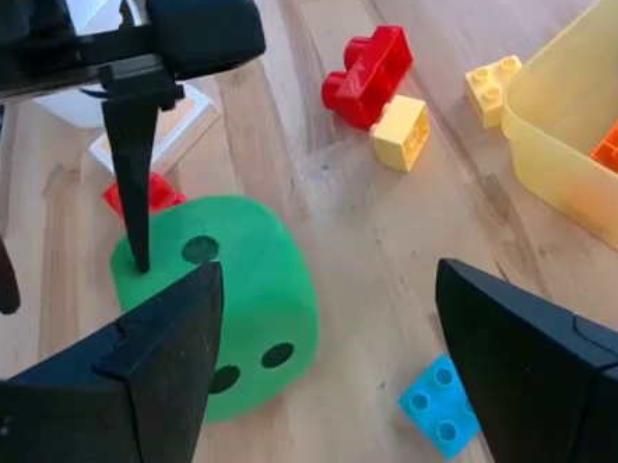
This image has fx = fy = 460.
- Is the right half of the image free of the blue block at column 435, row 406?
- no
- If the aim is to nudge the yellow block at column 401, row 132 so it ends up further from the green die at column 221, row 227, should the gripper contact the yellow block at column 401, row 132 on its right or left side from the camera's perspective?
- left
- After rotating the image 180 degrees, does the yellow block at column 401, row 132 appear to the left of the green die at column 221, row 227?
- yes
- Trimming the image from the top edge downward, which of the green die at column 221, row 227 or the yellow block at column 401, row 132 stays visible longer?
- the green die
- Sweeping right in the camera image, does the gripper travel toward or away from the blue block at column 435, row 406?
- toward
